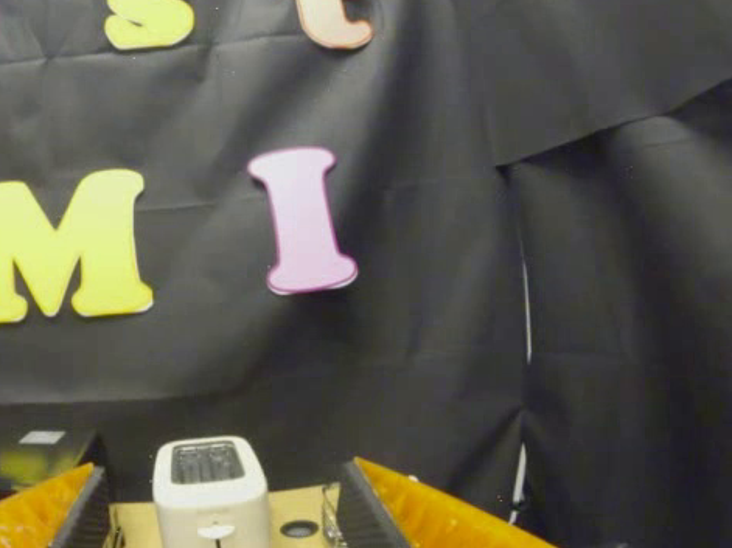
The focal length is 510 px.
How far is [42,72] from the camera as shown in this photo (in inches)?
30.51

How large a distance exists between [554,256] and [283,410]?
587 millimetres

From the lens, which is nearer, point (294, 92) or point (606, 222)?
point (606, 222)

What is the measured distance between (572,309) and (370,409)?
42.8 centimetres

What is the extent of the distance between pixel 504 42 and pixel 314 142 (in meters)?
0.475

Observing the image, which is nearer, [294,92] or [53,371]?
[53,371]

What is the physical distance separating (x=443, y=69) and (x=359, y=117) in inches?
10.45

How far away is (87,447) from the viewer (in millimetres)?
469

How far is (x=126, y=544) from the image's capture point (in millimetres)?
537

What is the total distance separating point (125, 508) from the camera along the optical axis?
2.140ft

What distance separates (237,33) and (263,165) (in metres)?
0.353

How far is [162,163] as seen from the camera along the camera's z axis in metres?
0.859

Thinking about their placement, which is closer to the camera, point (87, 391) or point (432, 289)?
point (87, 391)

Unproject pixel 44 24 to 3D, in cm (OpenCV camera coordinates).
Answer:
(-62.8, -62.5, 77.5)

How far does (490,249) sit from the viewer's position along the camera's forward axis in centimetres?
99.3

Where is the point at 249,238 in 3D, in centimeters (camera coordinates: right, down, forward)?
(-20.7, -7.3, 87.9)

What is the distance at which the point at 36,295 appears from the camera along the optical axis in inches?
29.55

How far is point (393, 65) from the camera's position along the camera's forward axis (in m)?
0.982

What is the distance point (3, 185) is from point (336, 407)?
2.610 feet

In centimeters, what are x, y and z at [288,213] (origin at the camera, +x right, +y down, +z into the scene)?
(-13.9, -12.5, 89.8)

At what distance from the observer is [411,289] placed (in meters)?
0.974
